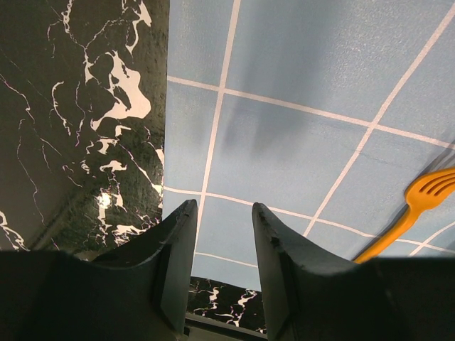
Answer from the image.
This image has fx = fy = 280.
* **the slim orange utensil left or right of hand:** right
* **the slim orange utensil offset from fingertips along pointing direction (m):** 0.017
